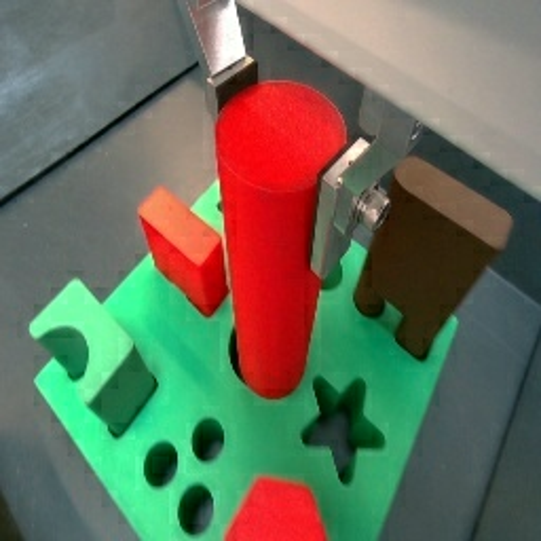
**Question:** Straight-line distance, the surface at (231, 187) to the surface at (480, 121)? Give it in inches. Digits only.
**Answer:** 3

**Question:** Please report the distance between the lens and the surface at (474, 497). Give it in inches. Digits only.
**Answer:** 10

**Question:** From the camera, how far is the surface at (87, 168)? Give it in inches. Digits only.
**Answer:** 16

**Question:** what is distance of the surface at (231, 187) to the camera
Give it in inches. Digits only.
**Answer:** 5

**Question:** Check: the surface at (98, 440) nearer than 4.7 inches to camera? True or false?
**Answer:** False

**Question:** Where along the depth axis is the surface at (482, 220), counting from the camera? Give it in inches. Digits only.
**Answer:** 7

